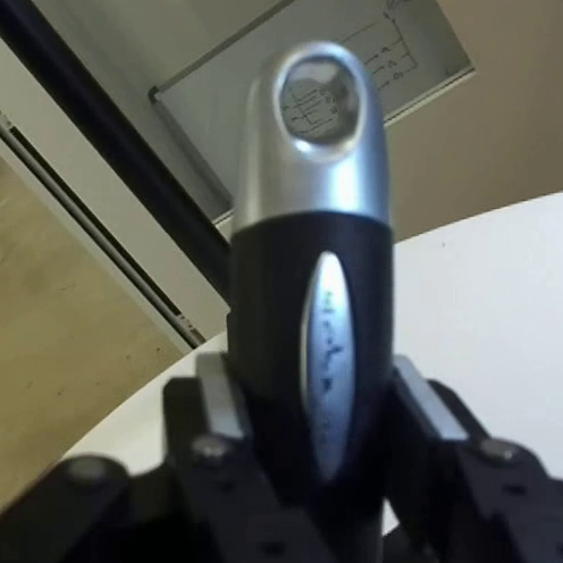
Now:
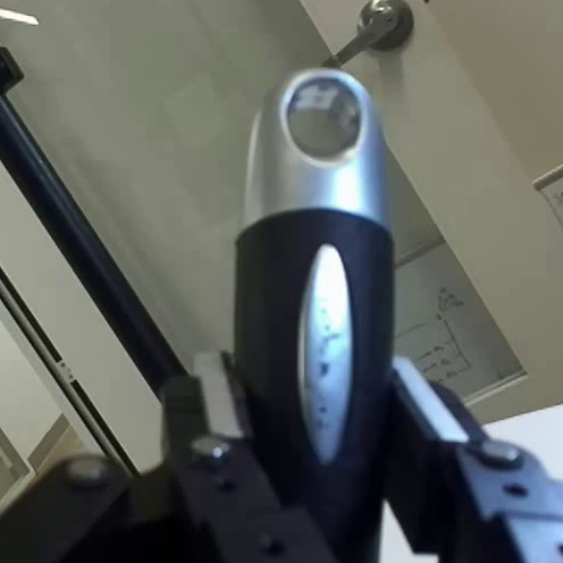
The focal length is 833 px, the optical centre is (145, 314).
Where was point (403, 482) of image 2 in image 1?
on the gripper
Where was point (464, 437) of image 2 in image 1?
on the gripper
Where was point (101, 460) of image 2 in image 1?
on the gripper
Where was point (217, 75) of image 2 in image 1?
out of view
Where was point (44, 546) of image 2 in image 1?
on the gripper
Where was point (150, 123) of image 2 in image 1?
out of view
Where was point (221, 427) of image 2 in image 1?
on the gripper
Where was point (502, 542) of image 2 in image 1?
on the gripper
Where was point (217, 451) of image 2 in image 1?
on the gripper
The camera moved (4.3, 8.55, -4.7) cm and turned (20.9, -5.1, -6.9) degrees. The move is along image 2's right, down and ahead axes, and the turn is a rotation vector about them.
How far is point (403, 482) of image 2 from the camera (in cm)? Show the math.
Match in image 1: it moves with the camera, so can't triangulate
Depth ≈ 14.8 cm
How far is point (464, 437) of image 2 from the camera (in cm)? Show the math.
Match in image 1: it moves with the camera, so can't triangulate
Depth ≈ 13.4 cm
